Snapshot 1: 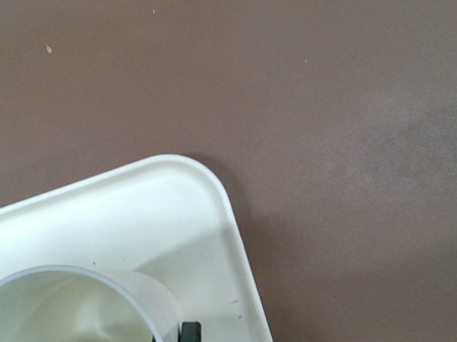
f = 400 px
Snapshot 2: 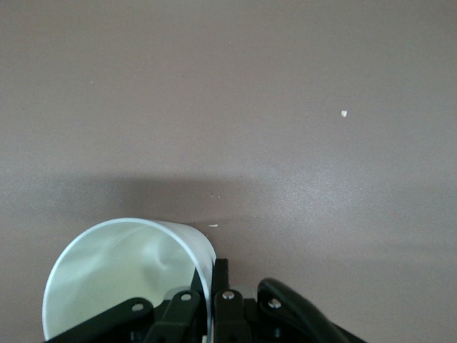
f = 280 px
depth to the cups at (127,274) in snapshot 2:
18 cm
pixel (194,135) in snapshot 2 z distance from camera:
20 cm
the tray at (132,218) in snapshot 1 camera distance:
21 cm
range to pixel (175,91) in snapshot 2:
21 cm
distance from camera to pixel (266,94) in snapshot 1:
22 cm
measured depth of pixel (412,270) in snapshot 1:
20 cm
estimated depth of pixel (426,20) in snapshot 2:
21 cm
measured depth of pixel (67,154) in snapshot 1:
22 cm
